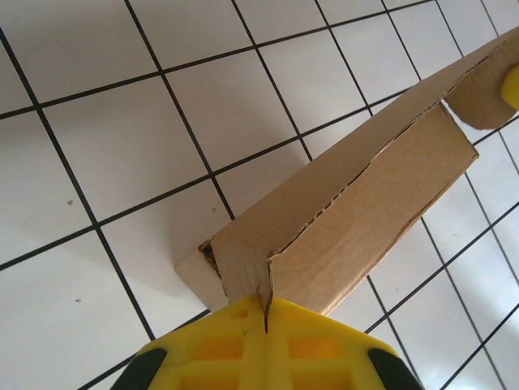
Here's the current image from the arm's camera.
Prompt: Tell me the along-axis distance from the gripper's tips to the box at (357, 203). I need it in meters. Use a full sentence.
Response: Along where the gripper points, the separation between its tips and the box at (357, 203) is 0.053 m.

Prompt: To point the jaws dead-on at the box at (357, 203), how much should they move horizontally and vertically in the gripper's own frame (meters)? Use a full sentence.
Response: For the TCP to aim directly at the box at (357, 203), the required in-plane correction is 0.041 m right and 0.009 m up.

